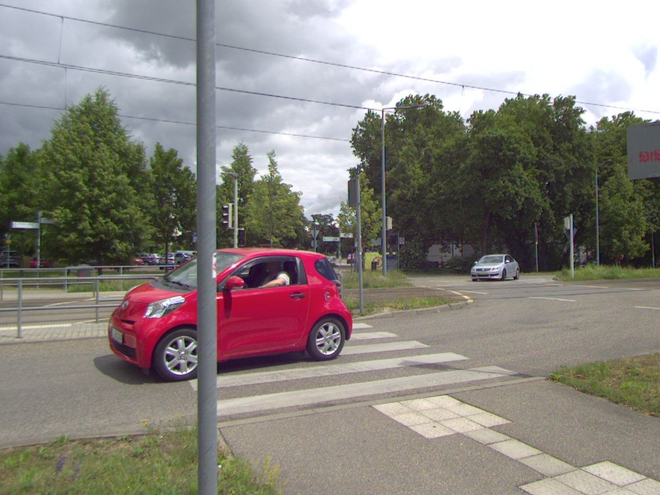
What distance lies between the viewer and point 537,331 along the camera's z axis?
907cm

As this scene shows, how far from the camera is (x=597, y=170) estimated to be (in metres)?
48.9

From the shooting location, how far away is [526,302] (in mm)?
13385

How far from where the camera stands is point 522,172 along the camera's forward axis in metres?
41.7

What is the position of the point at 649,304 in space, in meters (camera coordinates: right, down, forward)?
(8.39, 1.43, 13.44)

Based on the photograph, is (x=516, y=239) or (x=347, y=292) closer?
(x=347, y=292)

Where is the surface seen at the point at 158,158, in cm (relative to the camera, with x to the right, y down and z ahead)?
(-1208, -604, 3722)

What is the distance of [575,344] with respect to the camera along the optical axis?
797 centimetres

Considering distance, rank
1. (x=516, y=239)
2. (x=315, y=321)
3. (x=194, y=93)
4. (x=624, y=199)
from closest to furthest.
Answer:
(x=194, y=93)
(x=315, y=321)
(x=624, y=199)
(x=516, y=239)

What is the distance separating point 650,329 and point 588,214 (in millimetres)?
42775

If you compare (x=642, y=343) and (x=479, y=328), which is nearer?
(x=642, y=343)

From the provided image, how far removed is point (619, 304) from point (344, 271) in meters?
9.38

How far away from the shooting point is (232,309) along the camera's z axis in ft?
20.5

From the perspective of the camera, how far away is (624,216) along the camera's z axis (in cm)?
4219

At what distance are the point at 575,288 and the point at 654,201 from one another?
132 feet

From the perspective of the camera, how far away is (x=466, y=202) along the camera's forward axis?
1721 inches

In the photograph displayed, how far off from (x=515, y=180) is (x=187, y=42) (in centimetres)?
4192

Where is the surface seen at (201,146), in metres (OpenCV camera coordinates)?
(-0.52, -0.39, 2.13)

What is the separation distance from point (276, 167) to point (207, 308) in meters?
18.7

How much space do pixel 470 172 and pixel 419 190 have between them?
5.97 metres

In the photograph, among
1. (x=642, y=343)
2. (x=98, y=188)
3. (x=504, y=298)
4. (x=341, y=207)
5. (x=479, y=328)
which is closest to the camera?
(x=642, y=343)

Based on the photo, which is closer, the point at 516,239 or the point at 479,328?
the point at 479,328

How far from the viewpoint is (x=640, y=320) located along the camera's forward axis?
10802 mm
